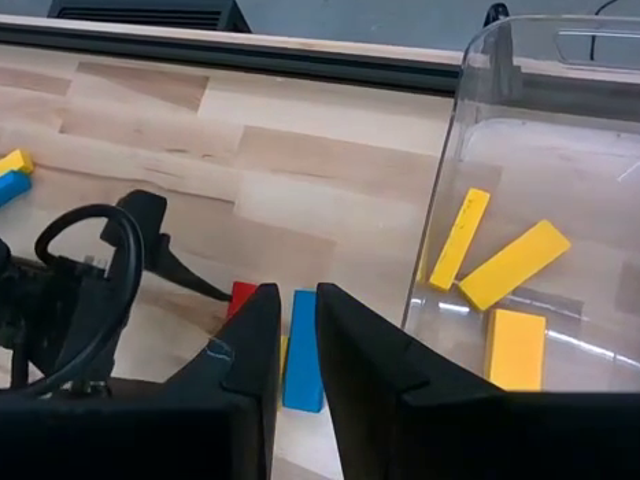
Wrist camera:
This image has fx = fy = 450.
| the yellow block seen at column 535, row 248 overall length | 7.6 cm |
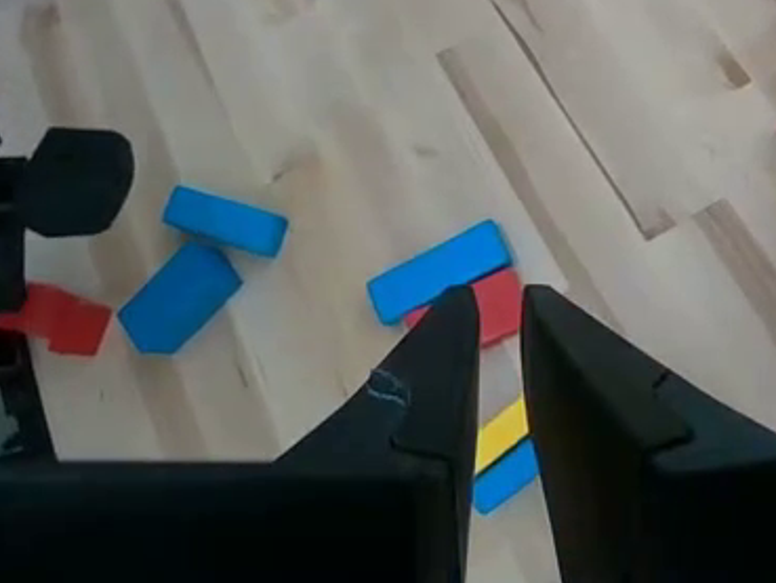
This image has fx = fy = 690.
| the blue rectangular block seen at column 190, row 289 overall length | 6.9 cm |
